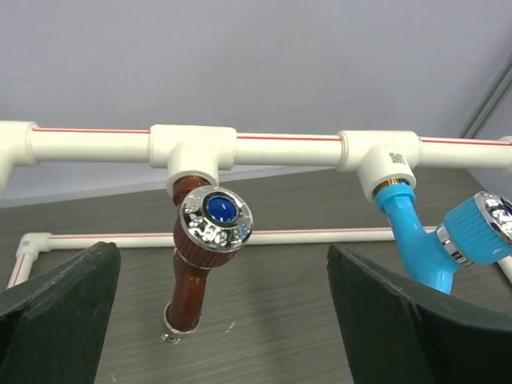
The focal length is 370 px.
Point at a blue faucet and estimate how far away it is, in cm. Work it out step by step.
Position in the image: (485, 231)
Edges: (399, 250), (494, 195)
Size in the image = √((494 - 399)² + (250 - 195)²) = 110 px
Real size ≈ 6.0 cm
Distance from the camera = focal length × real size / size in the image = 370 × 6.0 / 110 = 20.2 cm
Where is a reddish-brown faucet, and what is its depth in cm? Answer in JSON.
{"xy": [213, 228], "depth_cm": 17.9}
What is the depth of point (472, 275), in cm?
68.2
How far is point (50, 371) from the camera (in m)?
0.09
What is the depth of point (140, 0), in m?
0.54
